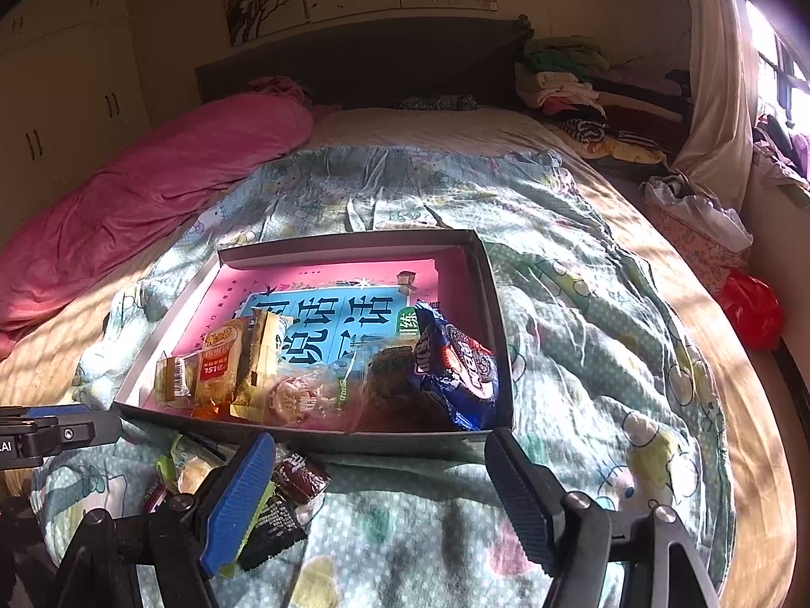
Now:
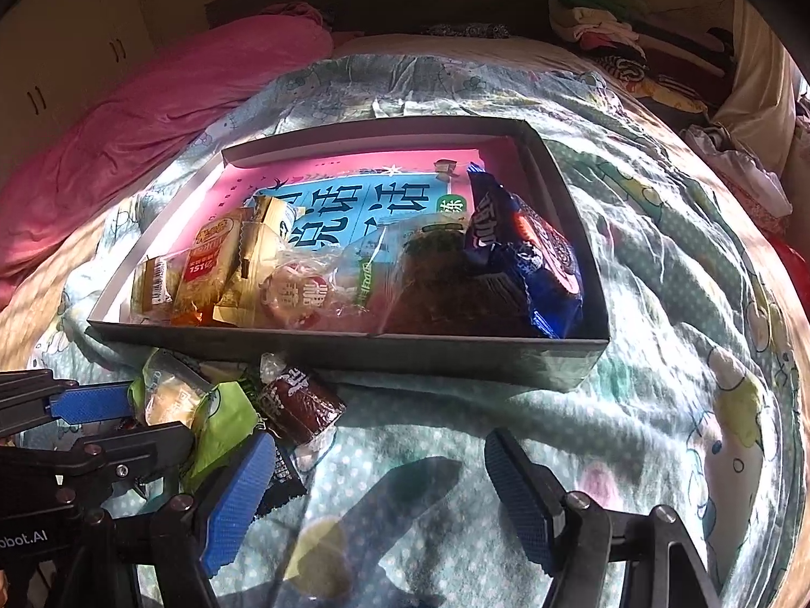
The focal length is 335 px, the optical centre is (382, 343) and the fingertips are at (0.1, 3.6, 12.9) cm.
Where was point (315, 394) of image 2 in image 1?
[310, 471]
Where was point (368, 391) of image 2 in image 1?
[346, 468]
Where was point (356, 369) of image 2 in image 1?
[338, 453]
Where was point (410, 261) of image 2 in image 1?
[373, 378]
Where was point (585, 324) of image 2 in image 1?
[497, 417]
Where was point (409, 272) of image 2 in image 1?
[372, 387]
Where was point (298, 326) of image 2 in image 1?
[295, 423]
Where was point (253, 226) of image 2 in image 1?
[257, 346]
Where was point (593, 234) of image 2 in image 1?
[522, 335]
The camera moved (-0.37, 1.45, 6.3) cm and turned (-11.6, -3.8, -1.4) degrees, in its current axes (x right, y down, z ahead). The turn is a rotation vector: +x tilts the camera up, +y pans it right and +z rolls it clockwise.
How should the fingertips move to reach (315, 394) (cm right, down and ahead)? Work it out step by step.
In image 1: (310, 471)
Lens distortion: too large to triangulate
Estimated depth ≈ 13.1 cm
Right of the camera = (x - centre x) * depth / focal length = (315 - 382) * 13.1 / 335 = -2.6 cm
Down from the camera = (y - centre y) * depth / focal length = (394 - 343) * 13.1 / 335 = 2.0 cm
From the fingertips = (right, down, depth) - fingertips = (-2.6, 2.0, 13.1) - (0.1, 3.6, 12.9) = (-2.7, -1.6, 0.2) cm
Would the fingertips close on that exact spot? maybe
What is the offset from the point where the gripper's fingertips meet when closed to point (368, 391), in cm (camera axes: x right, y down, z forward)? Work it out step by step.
In image 1: (346, 468)
Lens distortion: small
Without the rotation = (346, 468) rotated by (11.6, 3.8, 1.4) degrees = (368, 394)
Parallax in y = 394 - 391 = 3 px, too small to triangulate
Estimated depth ≈ 14.8 cm
Right of the camera = (x - centre x) * depth / focal length = (368 - 382) * 14.8 / 335 = -0.6 cm
Down from the camera = (y - centre y) * depth / focal length = (391 - 343) * 14.8 / 335 = 2.1 cm
From the fingertips = (right, down, depth) - fingertips = (-0.6, 2.1, 14.8) - (0.1, 3.6, 12.9) = (-0.7, -1.5, 1.9) cm
Would the fingertips close on that exact spot? no
